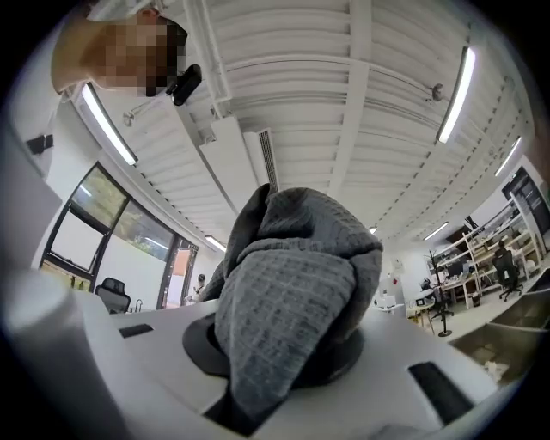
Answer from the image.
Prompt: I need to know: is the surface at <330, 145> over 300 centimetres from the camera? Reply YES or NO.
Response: NO

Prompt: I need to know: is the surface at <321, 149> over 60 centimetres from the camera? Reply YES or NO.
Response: YES

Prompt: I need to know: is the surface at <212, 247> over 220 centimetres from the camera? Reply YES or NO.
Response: YES

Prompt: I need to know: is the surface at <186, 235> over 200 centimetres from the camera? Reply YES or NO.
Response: YES

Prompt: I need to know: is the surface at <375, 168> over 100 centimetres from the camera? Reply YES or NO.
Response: YES

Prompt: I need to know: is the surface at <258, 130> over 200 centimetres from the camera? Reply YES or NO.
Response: NO

